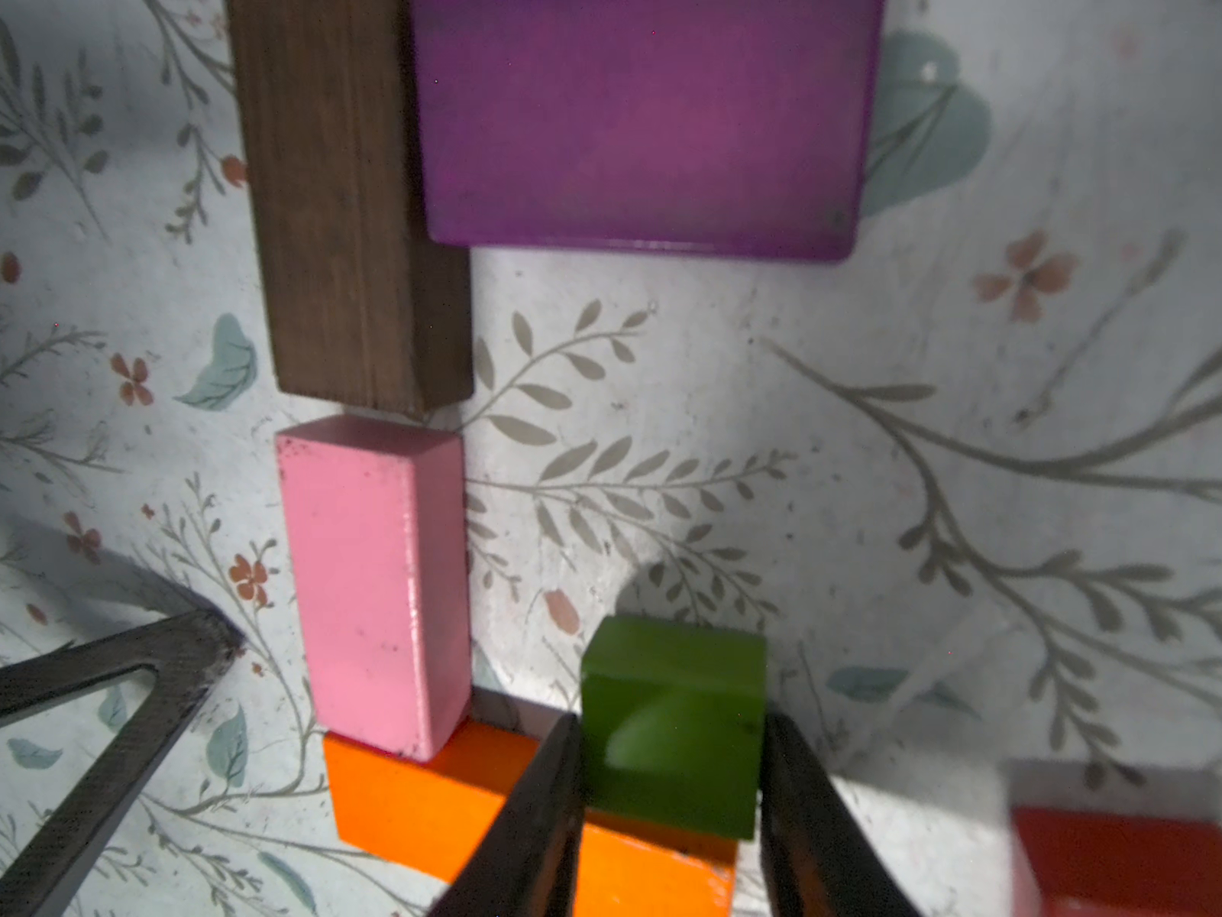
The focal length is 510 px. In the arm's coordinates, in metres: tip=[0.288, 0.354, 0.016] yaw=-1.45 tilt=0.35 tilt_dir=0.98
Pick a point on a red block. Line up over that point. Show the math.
Red block: pixel (1120, 866)
Where the gripper would land: (682, 742)
Gap right in the image ≈ 0.069 m
Gap up in the image ≈ -0.003 m
Image right, in the arm's axes = (cos(yaw), sin(yaw)) = (cos(-1.45), sin(-1.45)) = (0.121, -0.993)
Image up, in the arm's axes = (-sin(yaw), cos(yaw)) = (0.993, 0.121)
Move = gap right · image right + gap up · image up = 0.069 · (0.121, -0.993) + (-0.003) · (0.993, 0.121) = (0.005, -0.069) m
New position = tip + move = (0.288, 0.354) + (0.005, -0.069) = (0.293, 0.285) m
Length of the move = √(0.005² + (-0.069)²) = 0.069 m
Already lined up (within 0.02 m)? 0.069 ≥ 0.02, so no
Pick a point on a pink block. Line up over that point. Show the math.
Pink block: pixel (366, 579)
Where the gripper would land: (682, 742)
Gap right in the image ≈ -0.057 m
Gap up in the image ≈ 0.027 m
Image right, in the arm's axes = (cos(yaw), sin(yaw)) = (cos(-1.45), sin(-1.45)) = (0.121, -0.993)
Image up, in the arm's axes = (-sin(yaw), cos(yaw)) = (0.993, 0.121)
Move = gap right · image right + gap up · image up = -0.057 · (0.121, -0.993) + 0.027 · (0.993, 0.121) = (0.020, 0.060) m
New position = tip + move = (0.288, 0.354) + (0.020, 0.060) = (0.308, 0.414) m
Length of the move = √(0.020² + 0.060²) = 0.063 m
Already lined up (within 0.02 m)? 0.063 ≥ 0.02, so no
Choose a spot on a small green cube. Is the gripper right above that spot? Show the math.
Small green cube: pixel (674, 674)
Where the gripper would land: (682, 742)
Gap right in the image ≈ 0.000 m
Gap up in the image ≈ 0.019 m
Image right, in the arm's axes = (cos(yaw), sin(yaw)) = (cos(-1.45), sin(-1.45)) = (0.121, -0.993)
Image up, in the arm's axes = (-sin(yaw), cos(yaw)) = (0.993, 0.121)
Move = gap right · image right + gap up · image up = 0.000 · (0.121, -0.993) + 0.019 · (0.993, 0.121) = (0.019, 0.002) m
New position = tip + move = (0.288, 0.354) + (0.019, 0.002) = (0.307, 0.356) m
Length of the move = √(0.019² + 0.002²) = 0.019 m
Lined up (within 0.02 m)? 0.019 < 0.02, so yes
